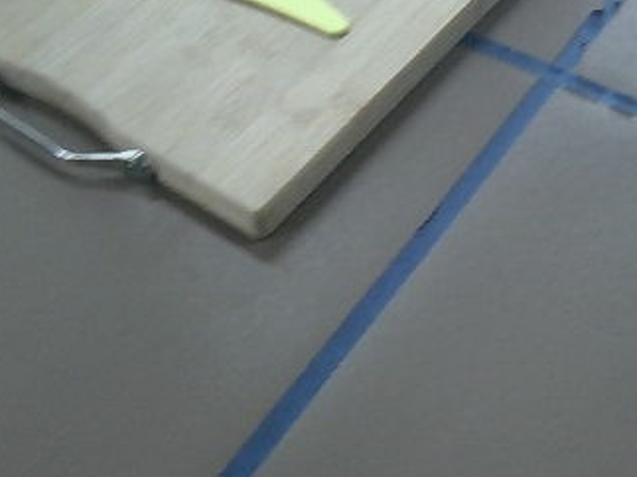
quick check: the spot at [54, 85] or the spot at [66, 349] closer to cam?
spot at [66, 349]
What's the z-distance of the spot at [361, 361] from the camera? (Unit: centimeters) Round it. Just the number.
33
Along the viewing direction, how far away is the spot at [286, 101]? (Unit: centimeters) Round it. Just the number.
40
Estimate how far from the lens the spot at [255, 324] is. (Unit: centimeters) Round it. Just the number.
35
Checking: how far is the spot at [93, 306] from my camera right now? (Unit: centimeters) Round it. Just the number.
36
Give me the range from the camera to the spot at [566, 117]. (Unit: centimeters) Round it. Just the number.
40
How far is the spot at [361, 361] located from the spot at [286, 101]? (Unit: centimeters) Round it. Just the number.
12
